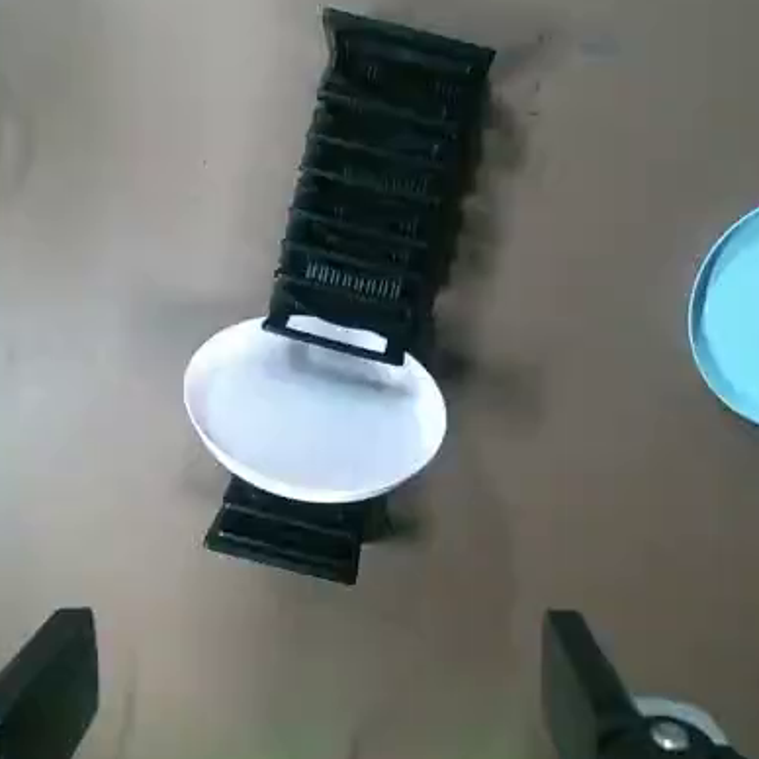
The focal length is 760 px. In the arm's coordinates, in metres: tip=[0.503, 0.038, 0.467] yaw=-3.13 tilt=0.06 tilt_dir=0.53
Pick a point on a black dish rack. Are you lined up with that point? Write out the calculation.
Black dish rack: at (392, 153)
Where the gripper would land: (385, 343)
Error right in the picture ≈ 0.005 m
Error up in the picture ≈ 0.140 m
Picture right, in the arm's axes = (cos(yaw), sin(yaw)) = (cos(-3.13), sin(-3.13)) = (-1.000, -0.012)
Picture up, in the arm's axes = (-sin(yaw), cos(yaw)) = (0.012, -1.000)
Move = error right · picture right + error up · picture up = 0.005 · (-1.000, -0.012) + 0.140 · (0.012, -1.000) = (-0.003, -0.140) m
Goal = tip + move = (0.503, 0.038) + (-0.003, -0.140) = (0.500, -0.102) m
Distance to move = √((-0.003)² + (-0.140)²) = 0.140 m
Lined up (within 0.02 m)? 0.140 ≥ 0.02, so no
